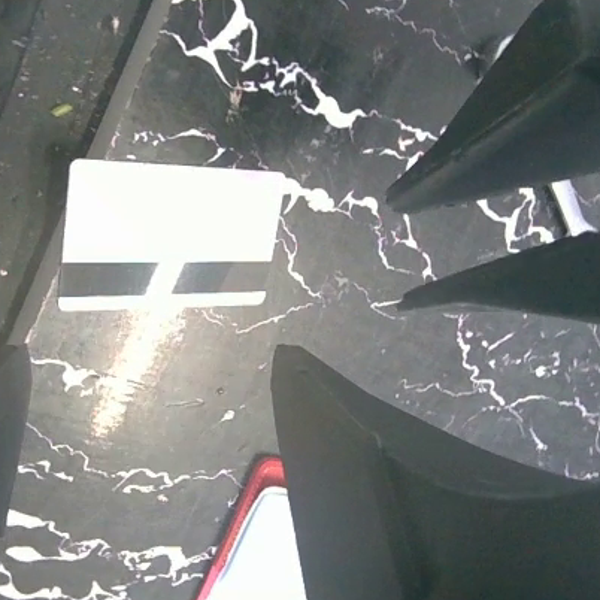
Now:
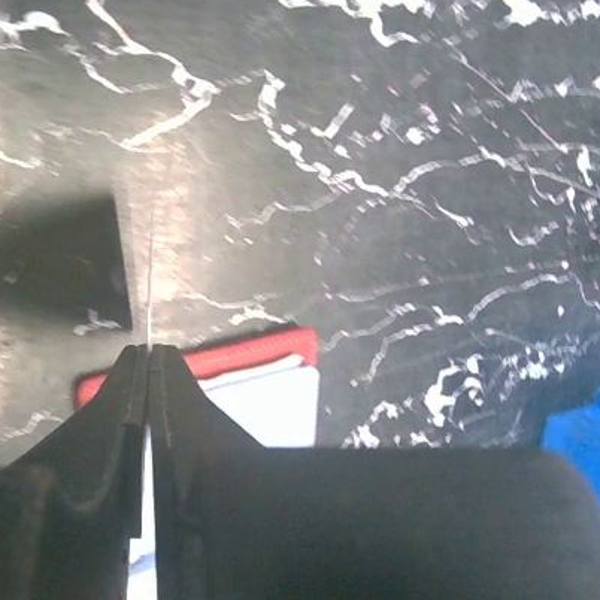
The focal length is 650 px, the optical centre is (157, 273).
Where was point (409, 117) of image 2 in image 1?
[543, 356]
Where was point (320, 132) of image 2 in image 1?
[486, 344]
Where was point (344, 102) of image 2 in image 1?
[510, 329]
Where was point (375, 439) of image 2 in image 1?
hidden
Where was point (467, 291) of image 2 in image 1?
hidden
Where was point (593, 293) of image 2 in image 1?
hidden
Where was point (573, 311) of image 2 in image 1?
hidden
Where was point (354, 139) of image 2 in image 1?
[503, 358]
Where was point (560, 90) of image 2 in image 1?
out of view
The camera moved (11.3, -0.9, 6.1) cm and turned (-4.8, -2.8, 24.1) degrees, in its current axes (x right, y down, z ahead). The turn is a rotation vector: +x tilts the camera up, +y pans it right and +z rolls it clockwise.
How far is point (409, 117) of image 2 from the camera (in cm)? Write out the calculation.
Same point in image 1: (543, 356)
Lens distortion: small
Without the rotation = (543, 356) rotated by (4.8, 2.8, -24.1) degrees = (577, 128)
Parallax in x = 577 - 409 = 168 px
Pixels from centre = 577 - 157 = 420 px
Depth = (focal length × move right - pixels from centre × move ahead) / parallax = (650 × 11.3 - 420 × 6.1) / 168 = (7345 - 2562) / 168 = 4783 / 168 = 28.5 cm
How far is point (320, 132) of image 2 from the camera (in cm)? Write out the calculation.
Same point in image 1: (486, 344)
Lens distortion: small
Without the rotation = (486, 344) rotated by (4.8, 2.8, -24.1) degrees = (516, 141)
Parallax in x = 516 - 320 = 196 px
Pixels from centre = 516 - 157 = 359 px
Depth = (focal length × move right - pixels from centre × move ahead) / parallax = (650 × 11.3 - 359 × 6.1) / 196 = (7345 - 2189.9) / 196 = 5155.1 / 196 = 26.3 cm
